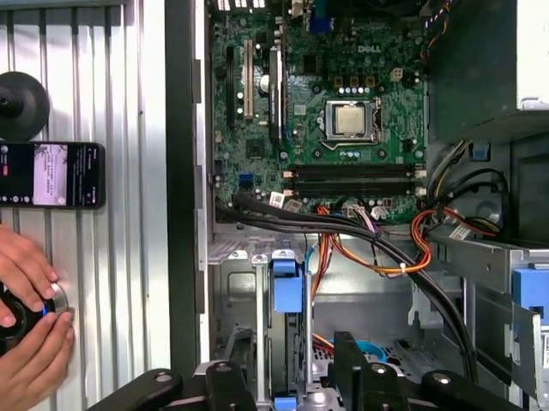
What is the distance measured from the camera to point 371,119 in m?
0.386

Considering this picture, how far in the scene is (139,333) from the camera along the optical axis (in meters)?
0.415

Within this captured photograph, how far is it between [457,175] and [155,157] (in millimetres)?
361

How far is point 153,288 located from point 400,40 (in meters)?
0.413

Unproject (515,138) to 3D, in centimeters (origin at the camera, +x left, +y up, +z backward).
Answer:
(-26.4, 7.8, -36.7)

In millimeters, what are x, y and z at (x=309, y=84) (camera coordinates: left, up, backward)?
(-40, 145, -389)

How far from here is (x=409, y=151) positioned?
0.389m

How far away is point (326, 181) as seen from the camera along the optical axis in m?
0.388

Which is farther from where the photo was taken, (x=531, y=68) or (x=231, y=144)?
(x=231, y=144)

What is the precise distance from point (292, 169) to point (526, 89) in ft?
0.713

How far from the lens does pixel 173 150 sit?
236 mm

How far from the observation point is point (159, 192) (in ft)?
1.347

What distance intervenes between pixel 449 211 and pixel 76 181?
0.420 meters

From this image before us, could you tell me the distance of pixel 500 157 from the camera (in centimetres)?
39.8

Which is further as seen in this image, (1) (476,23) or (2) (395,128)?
(2) (395,128)

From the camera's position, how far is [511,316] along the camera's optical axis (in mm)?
248

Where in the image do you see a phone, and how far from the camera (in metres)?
[51, 174], 0.398 metres
